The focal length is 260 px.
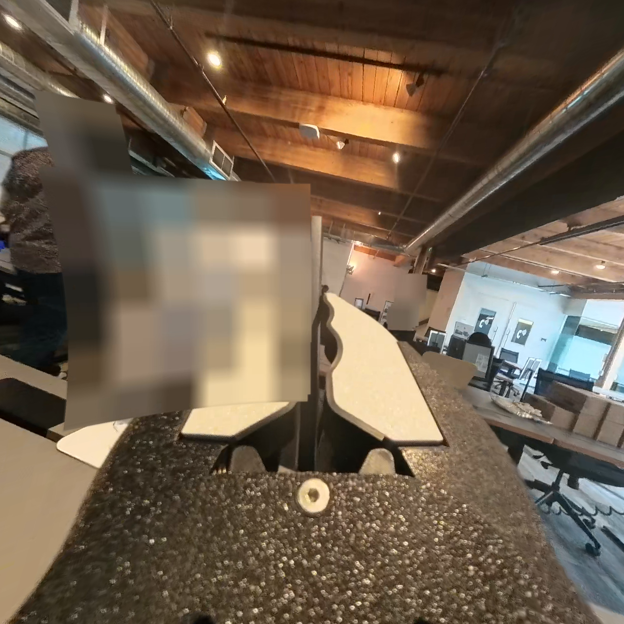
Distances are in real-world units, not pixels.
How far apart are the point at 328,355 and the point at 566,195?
10.623 ft

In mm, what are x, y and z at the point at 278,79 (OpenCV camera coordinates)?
(-403, -2782, 3136)

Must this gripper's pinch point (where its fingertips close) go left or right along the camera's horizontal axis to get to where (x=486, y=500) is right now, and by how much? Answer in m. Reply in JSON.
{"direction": "right", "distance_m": 0.035}

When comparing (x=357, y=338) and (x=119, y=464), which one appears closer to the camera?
(x=119, y=464)

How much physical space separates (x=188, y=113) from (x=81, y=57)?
2137 mm

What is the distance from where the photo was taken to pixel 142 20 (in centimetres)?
281.0

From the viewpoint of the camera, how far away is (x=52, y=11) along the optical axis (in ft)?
6.172

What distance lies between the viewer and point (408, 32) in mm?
1849

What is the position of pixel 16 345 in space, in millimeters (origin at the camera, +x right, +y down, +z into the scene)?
(-1725, 195, 1530)

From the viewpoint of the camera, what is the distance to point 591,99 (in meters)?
1.477

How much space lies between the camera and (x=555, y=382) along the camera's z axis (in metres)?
1.981

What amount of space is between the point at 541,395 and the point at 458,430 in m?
2.862

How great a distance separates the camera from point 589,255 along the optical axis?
194.06 inches

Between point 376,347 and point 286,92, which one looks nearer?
point 376,347

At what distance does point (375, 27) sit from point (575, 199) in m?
2.056

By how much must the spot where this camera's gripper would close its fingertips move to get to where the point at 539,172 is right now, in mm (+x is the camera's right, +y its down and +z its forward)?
(2302, -1397, 2503)

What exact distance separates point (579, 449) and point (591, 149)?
2.316m

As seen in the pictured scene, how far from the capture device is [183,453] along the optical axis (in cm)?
5.9

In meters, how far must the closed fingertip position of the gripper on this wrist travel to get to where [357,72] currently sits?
3.607

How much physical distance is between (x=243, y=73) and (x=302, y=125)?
0.976 meters

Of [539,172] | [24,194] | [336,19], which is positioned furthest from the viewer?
[539,172]

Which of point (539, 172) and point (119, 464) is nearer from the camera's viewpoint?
point (119, 464)

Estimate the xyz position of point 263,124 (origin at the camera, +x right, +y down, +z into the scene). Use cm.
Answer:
(-78.7, -301.1, 421.4)

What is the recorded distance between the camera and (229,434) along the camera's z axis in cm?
6.2

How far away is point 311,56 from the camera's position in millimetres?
2681

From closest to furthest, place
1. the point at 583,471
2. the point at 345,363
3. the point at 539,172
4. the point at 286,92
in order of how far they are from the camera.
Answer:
the point at 345,363, the point at 583,471, the point at 539,172, the point at 286,92

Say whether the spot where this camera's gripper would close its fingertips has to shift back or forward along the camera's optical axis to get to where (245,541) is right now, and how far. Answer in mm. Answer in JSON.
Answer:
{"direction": "back", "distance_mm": 100}
